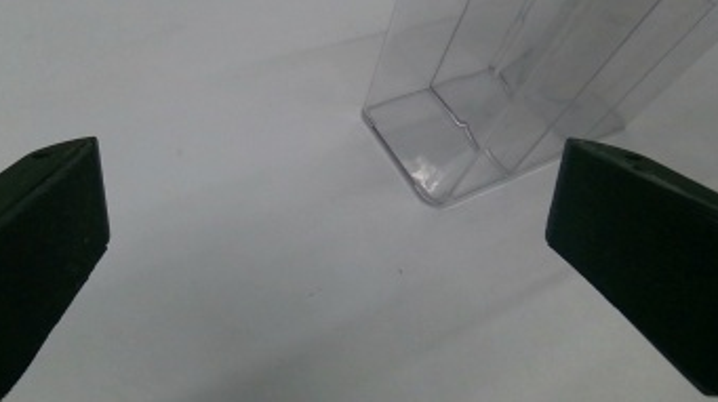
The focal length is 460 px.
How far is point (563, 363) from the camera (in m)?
0.155
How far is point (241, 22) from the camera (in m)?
0.245
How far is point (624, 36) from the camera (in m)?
0.136
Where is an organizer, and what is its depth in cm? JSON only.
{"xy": [548, 28], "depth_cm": 11.7}
